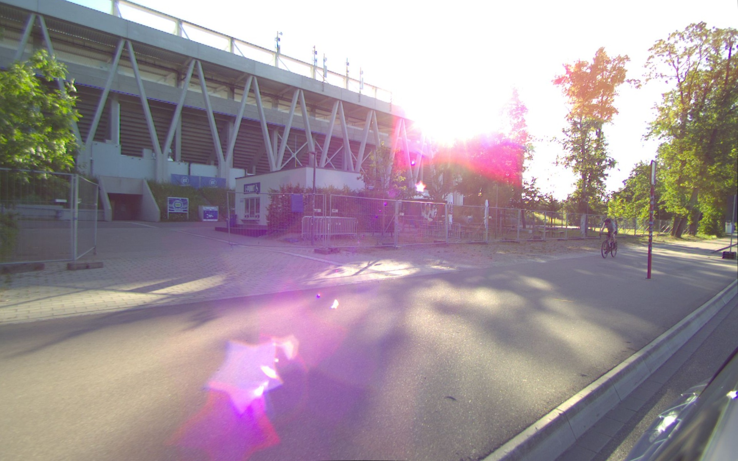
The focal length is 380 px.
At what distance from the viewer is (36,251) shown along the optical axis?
1175cm

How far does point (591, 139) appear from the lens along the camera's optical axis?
3928 cm

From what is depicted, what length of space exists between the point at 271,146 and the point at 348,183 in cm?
3797

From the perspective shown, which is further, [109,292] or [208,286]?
[208,286]

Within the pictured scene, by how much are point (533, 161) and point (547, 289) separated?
46233mm

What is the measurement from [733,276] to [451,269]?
26.7 feet

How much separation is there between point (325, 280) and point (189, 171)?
4987cm

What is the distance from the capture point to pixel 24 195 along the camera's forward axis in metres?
9.50

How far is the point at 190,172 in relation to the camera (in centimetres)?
5163

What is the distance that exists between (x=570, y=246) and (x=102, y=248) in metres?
21.3

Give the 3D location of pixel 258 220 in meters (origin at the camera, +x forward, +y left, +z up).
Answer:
(26.16, 7.25, 0.37)

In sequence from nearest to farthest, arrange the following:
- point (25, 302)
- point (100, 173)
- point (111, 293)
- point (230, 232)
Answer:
point (25, 302), point (111, 293), point (230, 232), point (100, 173)

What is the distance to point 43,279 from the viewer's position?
7059mm

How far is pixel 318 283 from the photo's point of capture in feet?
24.9

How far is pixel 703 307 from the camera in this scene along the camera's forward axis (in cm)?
647

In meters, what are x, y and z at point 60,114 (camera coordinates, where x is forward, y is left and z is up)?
(9.44, 7.51, 2.65)

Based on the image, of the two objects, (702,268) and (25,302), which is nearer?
(25,302)

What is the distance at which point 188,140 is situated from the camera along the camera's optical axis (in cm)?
6428

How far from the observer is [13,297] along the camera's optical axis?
5677mm

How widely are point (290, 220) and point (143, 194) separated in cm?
2970

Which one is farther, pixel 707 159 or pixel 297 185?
pixel 707 159

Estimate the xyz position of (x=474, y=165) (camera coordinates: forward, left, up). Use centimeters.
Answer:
(4209, -1222, 645)

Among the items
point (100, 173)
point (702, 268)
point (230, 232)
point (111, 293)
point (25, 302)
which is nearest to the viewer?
point (25, 302)
